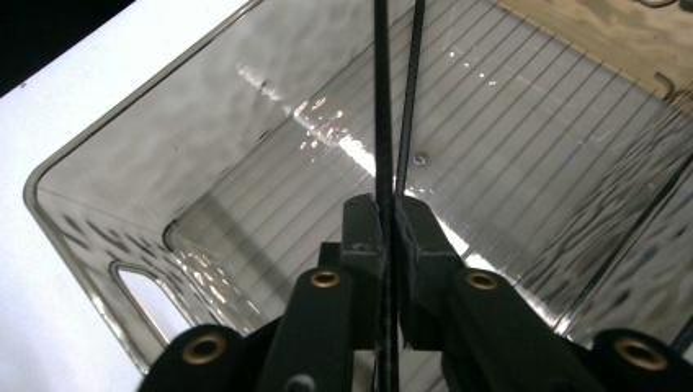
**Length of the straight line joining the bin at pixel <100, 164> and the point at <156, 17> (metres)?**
0.164 metres

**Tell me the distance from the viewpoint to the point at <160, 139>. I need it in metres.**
0.153 metres

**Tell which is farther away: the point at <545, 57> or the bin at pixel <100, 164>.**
the point at <545, 57>

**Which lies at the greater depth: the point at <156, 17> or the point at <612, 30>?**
the point at <156, 17>

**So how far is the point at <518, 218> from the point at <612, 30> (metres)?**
0.121 metres

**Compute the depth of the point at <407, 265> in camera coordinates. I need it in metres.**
0.078 metres

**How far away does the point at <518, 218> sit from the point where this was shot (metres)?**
0.177 metres

